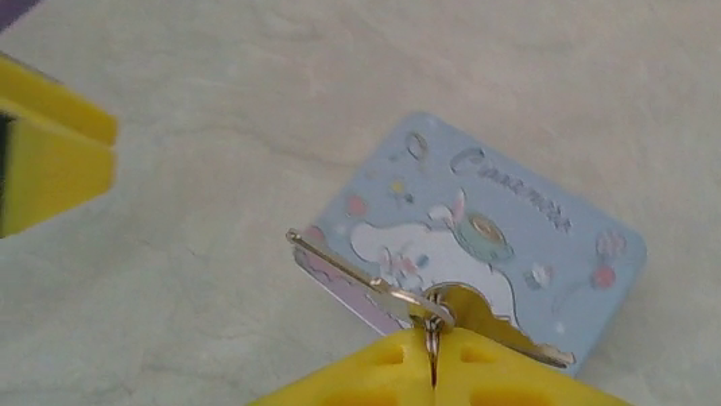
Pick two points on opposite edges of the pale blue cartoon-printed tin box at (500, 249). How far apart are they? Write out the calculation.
Actual size ~ 17.2 cm
Edge pixels: (359, 171), (613, 312)
Size in pixels = sqrt((613 - 359)**2 + (312 - 171)**2) = 291 px
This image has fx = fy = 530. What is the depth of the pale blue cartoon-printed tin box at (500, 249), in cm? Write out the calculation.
Depth = focal length * actual size / size in pixels = 530 * 17.2 / 291 = 31.3 cm
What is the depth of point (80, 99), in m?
0.251
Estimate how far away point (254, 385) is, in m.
0.363
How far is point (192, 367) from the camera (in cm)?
37.4
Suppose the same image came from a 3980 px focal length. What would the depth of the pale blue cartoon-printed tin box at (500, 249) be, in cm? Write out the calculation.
Depth = focal length * actual size / size in pixels = 3980 * 17.2 / 291 = 235.2 cm
